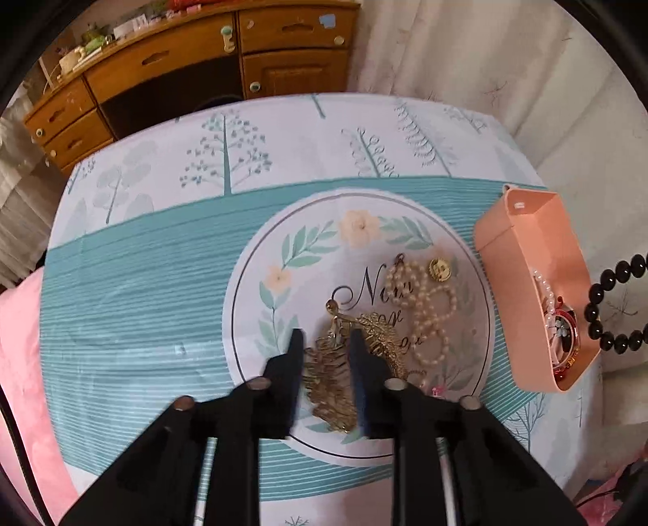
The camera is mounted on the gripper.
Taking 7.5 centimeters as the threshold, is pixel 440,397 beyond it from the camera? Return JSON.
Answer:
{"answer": true}
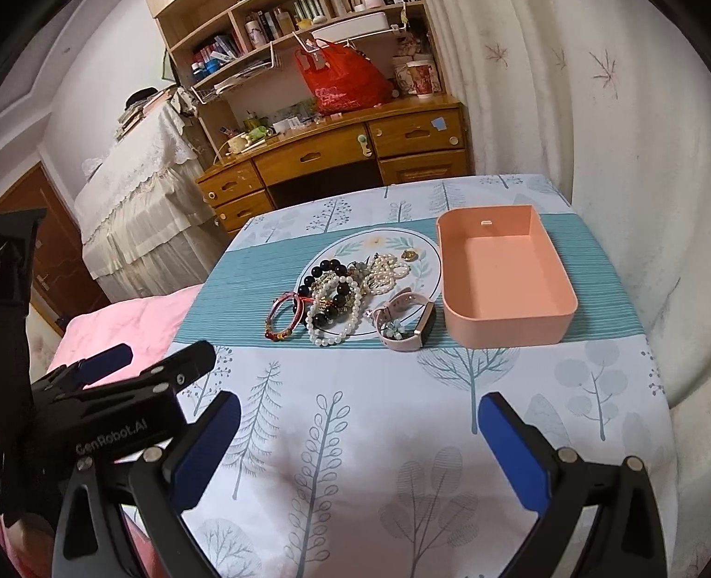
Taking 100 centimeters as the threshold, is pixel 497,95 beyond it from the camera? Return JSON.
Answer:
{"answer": false}
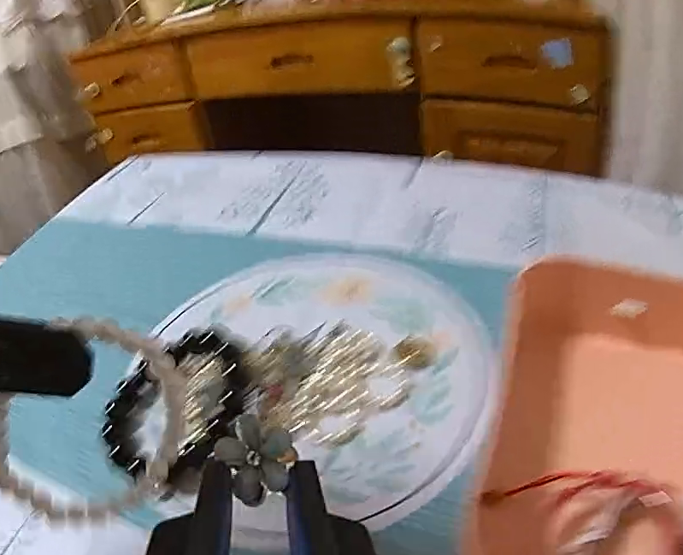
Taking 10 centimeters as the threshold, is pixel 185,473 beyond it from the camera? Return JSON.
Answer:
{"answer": true}
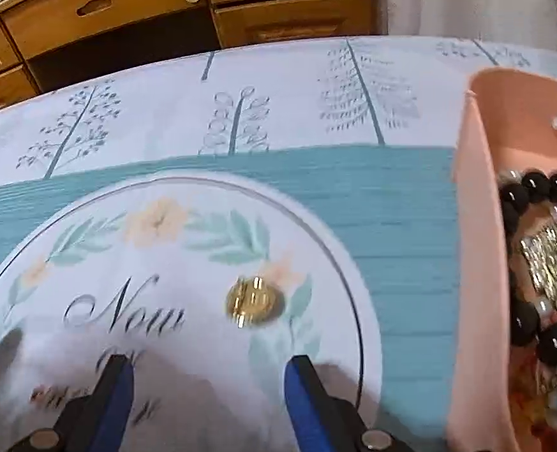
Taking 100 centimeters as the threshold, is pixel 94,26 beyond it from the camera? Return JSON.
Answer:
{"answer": false}
